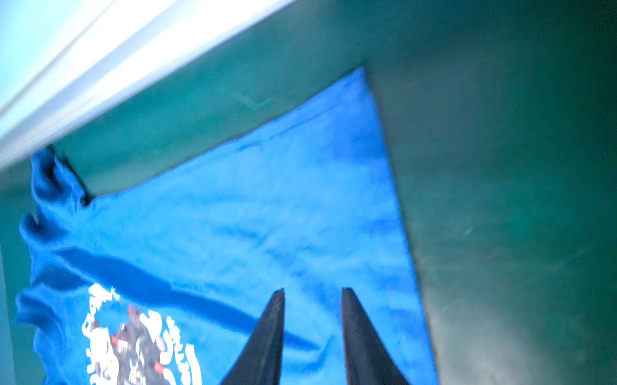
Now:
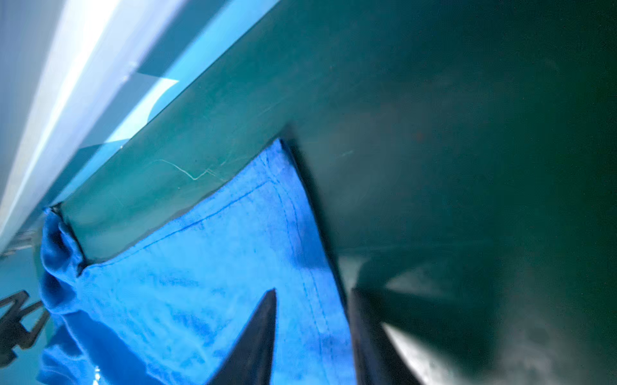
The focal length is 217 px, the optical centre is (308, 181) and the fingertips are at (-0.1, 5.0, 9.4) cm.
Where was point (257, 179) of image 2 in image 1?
[331, 102]
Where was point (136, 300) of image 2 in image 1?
[163, 224]
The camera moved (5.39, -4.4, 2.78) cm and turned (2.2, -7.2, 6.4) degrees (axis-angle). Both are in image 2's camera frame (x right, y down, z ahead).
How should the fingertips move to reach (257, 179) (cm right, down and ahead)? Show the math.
Same point in image 1: (331, 102)
Lens distortion: small
Corrected for the turn = (331, 102) rotated by (-2.2, 7.2, -6.4) degrees = (350, 106)
Shift in x = 350 - 257 = 93 px
Pixels from centre = 350 - 308 = 42 px
Depth = (focal length × move right - pixels from centre × move ahead) / shift = (217 × 5.39 - 42 × 2.78) / 93 = (1169.63 - 116.76) / 93 = 1052.87 / 93 = 11.3 cm
Right of the camera = (x - centre x) × depth / focal length = (257 - 308) × 11.3 / 217 = -2.7 cm
Down from the camera = (y - centre y) × depth / focal length = (179 - 181) × 11.3 / 217 = -0.1 cm
Offset = (right, down, depth) - fingertips = (-2.7, -0.1, 11.3) - (-0.1, 5.0, 9.4) = (-2.6, -5.1, 1.9) cm
Between the fingers? no
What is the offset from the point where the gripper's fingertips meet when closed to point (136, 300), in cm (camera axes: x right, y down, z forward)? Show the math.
Same point in image 1: (163, 224)
Lens distortion: small
Corrected for the turn = (163, 224) rotated by (-2.2, 7.2, -6.4) degrees = (204, 243)
Shift in x = 204 - 136 = 68 px
Pixels from centre = 204 - 308 = -104 px
Depth = (focal length × move right - pixels from centre × move ahead) / shift = (217 × 5.39 - (-104) × 2.78) / 68 = (1169.63 - (-289.12)) / 68 = 1458.75 / 68 = 21.5 cm
Right of the camera ≈ -17.2 cm
Down from the camera ≈ 11.1 cm
Offset = (right, down, depth) - fingertips = (-17.2, 11.1, 21.5) - (-0.1, 5.0, 9.4) = (-17.1, 6.1, 12.1) cm
Between the fingers? no
